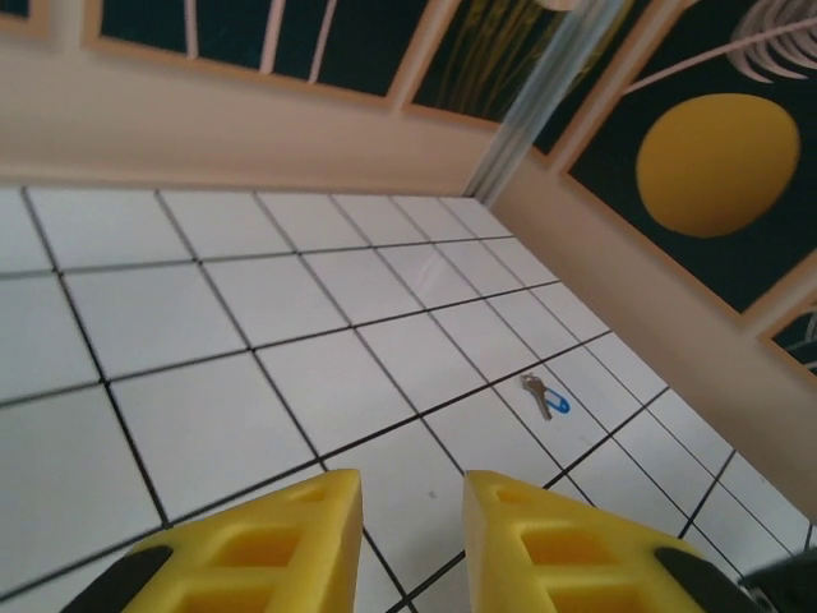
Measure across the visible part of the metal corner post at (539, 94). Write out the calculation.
Real span ≈ 5.8 cm
Edge pixels: (525, 84), (556, 106)
Span in the image = √((556 − 525)² + (106 − 84)²) = 38 px
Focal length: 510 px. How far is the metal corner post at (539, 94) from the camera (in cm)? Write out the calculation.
Depth = focal length × real span ÷ span in the image = 510 × 5.8 ÷ 38 = 77.8 cm
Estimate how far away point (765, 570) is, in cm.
20.2
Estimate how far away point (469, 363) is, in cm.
48.8
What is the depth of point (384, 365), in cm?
43.0
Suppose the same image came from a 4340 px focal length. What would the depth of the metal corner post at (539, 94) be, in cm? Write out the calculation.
Depth = focal length × real span ÷ span in the image = 4340 × 5.8 ÷ 38 = 662.4 cm
